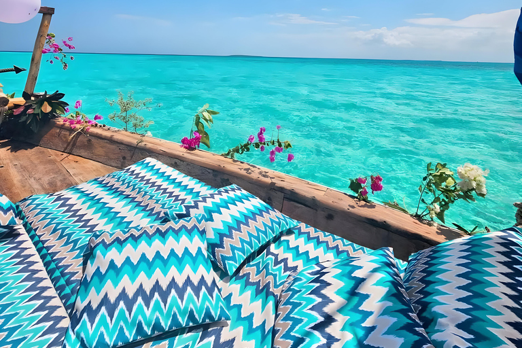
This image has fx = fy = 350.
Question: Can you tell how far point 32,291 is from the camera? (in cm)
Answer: 128.6 centimeters

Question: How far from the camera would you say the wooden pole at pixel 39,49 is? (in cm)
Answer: 325.6 centimeters

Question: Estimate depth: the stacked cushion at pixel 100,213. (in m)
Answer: 1.633 meters

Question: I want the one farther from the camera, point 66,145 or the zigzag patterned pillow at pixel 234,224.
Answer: Point 66,145

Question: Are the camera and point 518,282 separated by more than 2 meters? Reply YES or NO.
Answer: NO

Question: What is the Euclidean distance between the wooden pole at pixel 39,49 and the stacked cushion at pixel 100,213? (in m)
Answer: 2.470 meters

